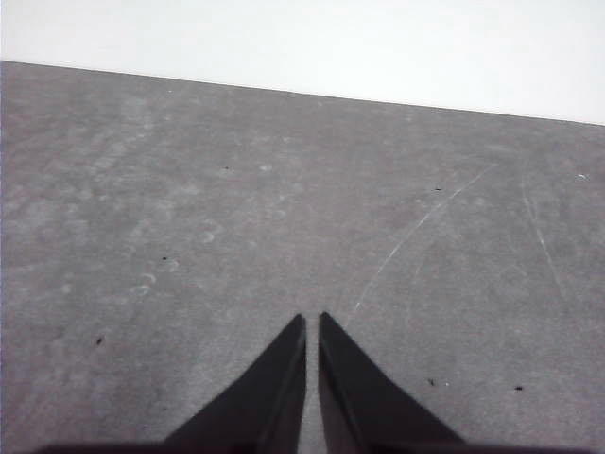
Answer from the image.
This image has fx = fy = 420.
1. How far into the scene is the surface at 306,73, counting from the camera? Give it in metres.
0.663 m
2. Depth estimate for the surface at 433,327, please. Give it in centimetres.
29.0 cm
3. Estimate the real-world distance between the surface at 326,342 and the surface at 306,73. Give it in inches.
24.4 in
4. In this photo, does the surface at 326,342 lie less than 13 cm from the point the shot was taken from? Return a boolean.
true
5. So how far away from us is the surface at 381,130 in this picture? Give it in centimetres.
58.9 cm
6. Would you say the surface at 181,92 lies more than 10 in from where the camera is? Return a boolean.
true
